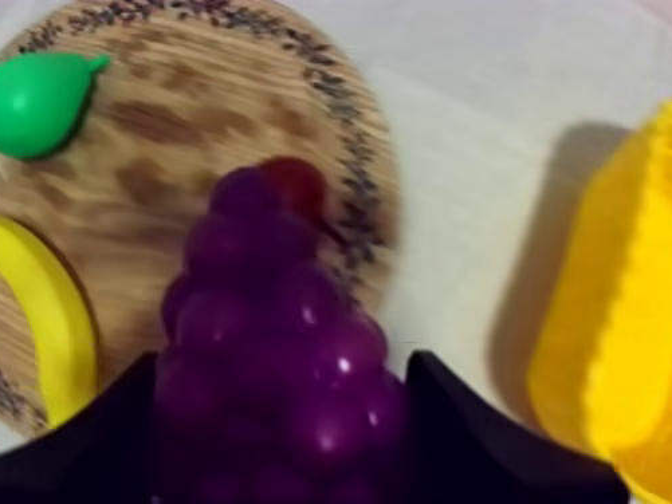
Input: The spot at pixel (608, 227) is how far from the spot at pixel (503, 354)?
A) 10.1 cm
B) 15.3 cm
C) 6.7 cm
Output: A
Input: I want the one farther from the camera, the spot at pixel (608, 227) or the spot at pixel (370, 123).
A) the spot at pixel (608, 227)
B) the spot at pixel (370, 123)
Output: B
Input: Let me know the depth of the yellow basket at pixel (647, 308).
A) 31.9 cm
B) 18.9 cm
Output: A
